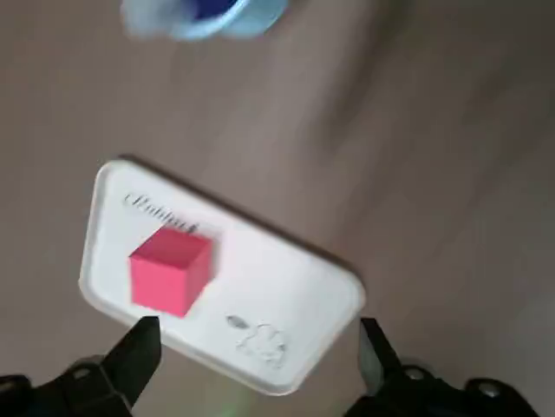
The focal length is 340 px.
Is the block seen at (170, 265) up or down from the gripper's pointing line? down
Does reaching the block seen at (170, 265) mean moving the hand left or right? left
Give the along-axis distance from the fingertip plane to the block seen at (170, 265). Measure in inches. approx. 6.5 in
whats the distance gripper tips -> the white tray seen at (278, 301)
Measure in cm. approx. 23.7 cm
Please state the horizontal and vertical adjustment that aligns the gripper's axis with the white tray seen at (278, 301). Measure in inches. 0.2 in right and 3.1 in down
